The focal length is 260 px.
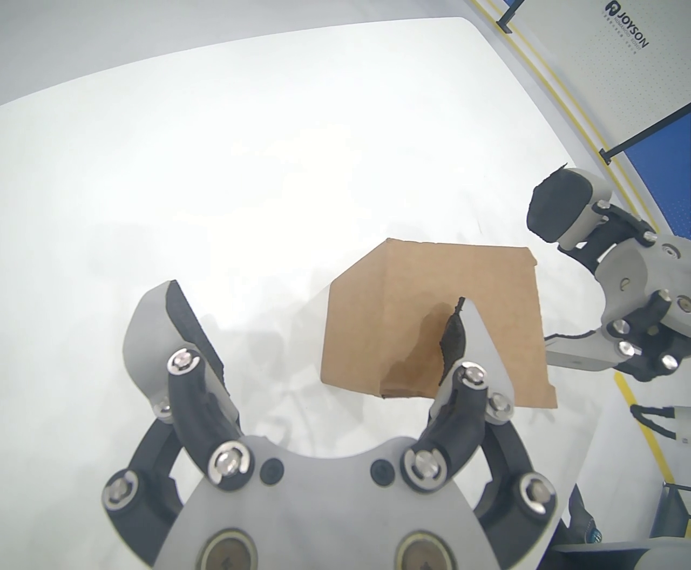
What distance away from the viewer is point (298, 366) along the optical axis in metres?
0.19

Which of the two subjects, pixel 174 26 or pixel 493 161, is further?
pixel 174 26

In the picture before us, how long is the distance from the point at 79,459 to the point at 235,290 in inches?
5.17

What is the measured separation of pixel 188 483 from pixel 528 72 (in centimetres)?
298.4

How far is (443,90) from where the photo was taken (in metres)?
0.33

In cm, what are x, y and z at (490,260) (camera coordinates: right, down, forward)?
(9.1, -1.6, 14.4)

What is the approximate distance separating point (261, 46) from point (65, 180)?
214 millimetres

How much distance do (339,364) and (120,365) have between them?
0.438ft

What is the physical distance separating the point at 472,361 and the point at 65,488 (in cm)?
22.0

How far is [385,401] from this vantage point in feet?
0.68

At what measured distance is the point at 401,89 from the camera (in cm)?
30.2

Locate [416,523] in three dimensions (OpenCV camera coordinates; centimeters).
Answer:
(1.7, 4.6, 4.8)

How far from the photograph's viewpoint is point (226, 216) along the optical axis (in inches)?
7.60

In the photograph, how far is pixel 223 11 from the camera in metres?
1.00

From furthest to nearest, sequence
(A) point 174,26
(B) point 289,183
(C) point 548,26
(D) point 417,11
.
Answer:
(C) point 548,26 > (D) point 417,11 > (A) point 174,26 > (B) point 289,183

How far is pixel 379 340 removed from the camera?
0.423ft

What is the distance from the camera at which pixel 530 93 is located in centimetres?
176.0

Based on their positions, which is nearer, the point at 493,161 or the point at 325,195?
the point at 325,195

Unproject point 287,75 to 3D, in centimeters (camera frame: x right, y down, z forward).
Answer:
(-4.2, -20.8, 24.3)

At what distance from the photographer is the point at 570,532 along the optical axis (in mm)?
521

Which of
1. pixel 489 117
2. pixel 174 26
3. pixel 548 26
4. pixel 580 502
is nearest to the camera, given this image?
pixel 489 117

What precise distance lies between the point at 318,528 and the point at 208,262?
171 mm

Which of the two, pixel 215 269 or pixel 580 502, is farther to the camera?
pixel 580 502
